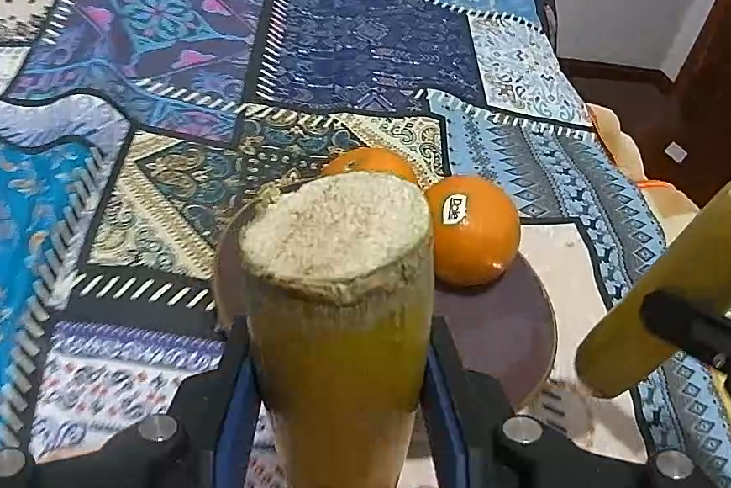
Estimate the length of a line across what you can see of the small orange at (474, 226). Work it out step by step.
Physical span ≈ 6.4 cm
Opposite edges: (469, 176), (481, 284)
Span in pixels = √((481 − 469)² + (284 − 176)²) = 109 px
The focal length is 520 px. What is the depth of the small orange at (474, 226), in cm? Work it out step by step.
Depth = focal length × physical span / span in pixels = 520 × 6.4 / 109 = 30.5 cm
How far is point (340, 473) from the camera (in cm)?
10.9
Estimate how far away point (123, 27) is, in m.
0.39
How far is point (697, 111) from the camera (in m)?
1.79
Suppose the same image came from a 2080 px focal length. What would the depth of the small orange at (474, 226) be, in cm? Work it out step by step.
Depth = focal length × physical span / span in pixels = 2080 × 6.4 / 109 = 122.1 cm
